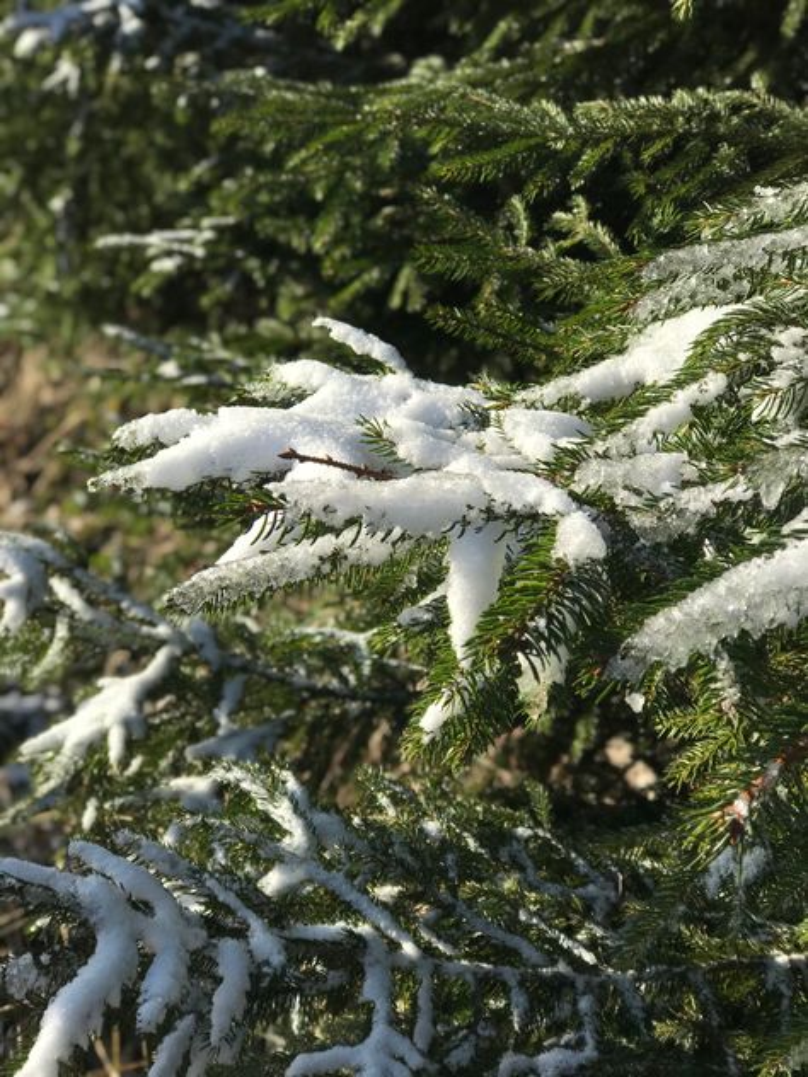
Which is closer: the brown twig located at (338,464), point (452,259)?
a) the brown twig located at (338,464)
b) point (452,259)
a
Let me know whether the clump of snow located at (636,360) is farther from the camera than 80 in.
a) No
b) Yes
a
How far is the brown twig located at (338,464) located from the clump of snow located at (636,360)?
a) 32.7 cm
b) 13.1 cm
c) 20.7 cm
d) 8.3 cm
c
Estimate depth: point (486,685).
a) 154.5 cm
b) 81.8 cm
b
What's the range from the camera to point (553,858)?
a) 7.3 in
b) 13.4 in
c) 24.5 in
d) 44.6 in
d
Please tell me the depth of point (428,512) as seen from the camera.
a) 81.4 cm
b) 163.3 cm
a
